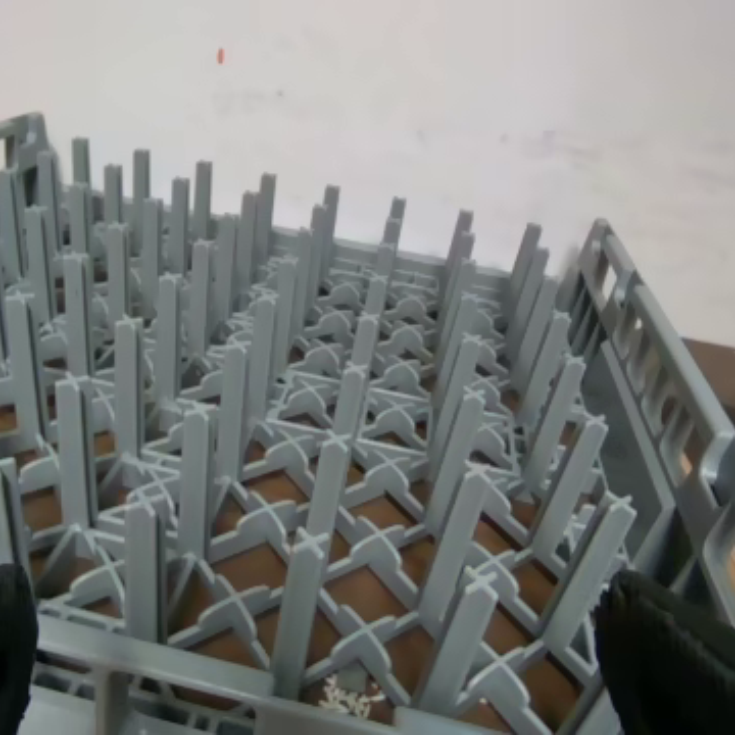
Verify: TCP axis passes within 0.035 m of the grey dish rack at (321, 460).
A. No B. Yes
A
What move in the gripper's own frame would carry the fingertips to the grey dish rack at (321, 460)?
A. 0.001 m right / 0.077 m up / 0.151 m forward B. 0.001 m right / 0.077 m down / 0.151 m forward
B
